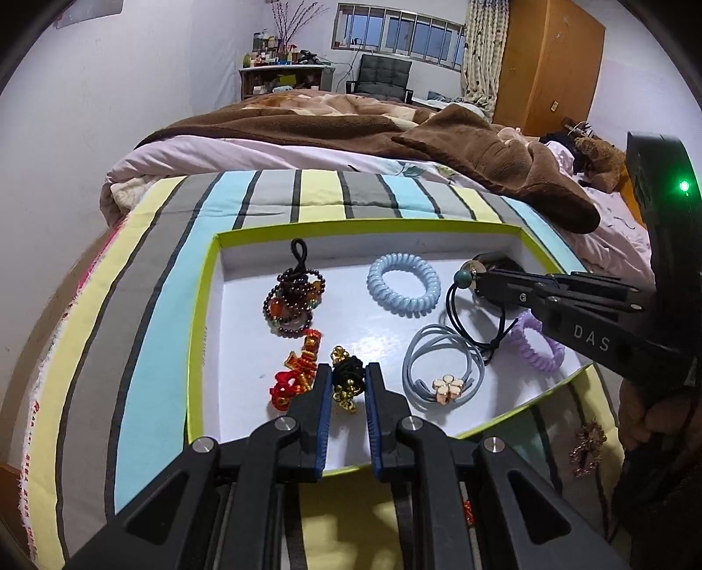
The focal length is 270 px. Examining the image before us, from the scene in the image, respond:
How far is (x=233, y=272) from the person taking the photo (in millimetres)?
181

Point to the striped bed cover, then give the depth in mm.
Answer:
(167,246), 198 mm

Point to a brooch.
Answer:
(588,443)

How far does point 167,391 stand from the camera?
0.121 m

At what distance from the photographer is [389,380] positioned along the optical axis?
0.143 m

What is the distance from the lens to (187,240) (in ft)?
0.672

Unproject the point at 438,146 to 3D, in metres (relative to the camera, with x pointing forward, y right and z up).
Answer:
(0.511, 0.206, 0.352)

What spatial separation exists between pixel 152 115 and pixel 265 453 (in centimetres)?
166.6

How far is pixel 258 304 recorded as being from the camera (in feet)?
0.553

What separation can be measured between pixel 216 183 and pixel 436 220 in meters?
0.249

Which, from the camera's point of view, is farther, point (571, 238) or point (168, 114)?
point (168, 114)

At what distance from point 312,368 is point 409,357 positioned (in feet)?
0.191

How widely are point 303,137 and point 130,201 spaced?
1.360ft

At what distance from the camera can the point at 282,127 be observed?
0.530 metres

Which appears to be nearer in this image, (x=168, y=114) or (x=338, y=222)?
(x=338, y=222)

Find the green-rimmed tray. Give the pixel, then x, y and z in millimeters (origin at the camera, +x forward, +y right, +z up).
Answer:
(206,281), at (143, -82, 12)

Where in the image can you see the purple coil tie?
(538, 347)

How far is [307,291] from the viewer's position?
0.160m

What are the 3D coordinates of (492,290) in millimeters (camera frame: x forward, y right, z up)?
(163, 98, 8)

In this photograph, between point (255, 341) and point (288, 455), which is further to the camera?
point (255, 341)

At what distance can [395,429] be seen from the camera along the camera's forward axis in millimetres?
79
